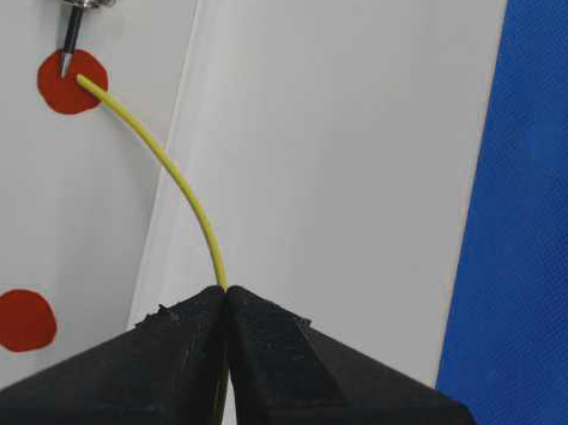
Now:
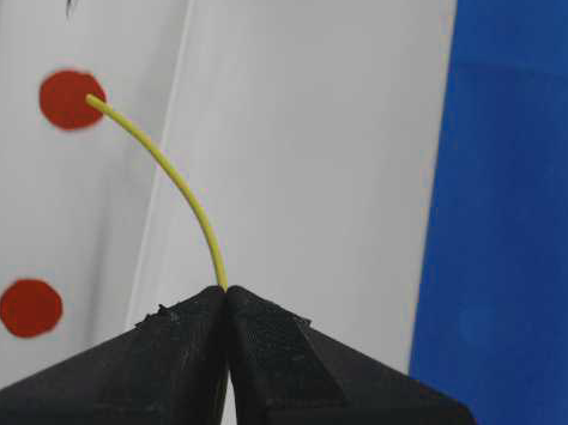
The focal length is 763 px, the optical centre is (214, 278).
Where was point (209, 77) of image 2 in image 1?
out of view
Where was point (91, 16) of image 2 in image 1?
out of view
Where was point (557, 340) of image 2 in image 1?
out of view
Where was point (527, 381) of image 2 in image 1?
out of view
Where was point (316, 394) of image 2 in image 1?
on the gripper
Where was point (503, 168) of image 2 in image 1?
out of view
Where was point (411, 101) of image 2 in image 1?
out of view
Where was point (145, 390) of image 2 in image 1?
on the gripper
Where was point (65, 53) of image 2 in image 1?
out of view
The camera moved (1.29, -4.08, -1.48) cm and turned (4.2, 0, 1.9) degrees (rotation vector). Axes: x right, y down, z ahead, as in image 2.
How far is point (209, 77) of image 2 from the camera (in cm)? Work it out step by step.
Same point in image 1: out of view, so can't triangulate
Estimated depth ≈ 23.6 cm
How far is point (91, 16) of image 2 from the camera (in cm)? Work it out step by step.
Same point in image 1: out of view, so can't triangulate
Estimated depth ≈ 20.9 cm
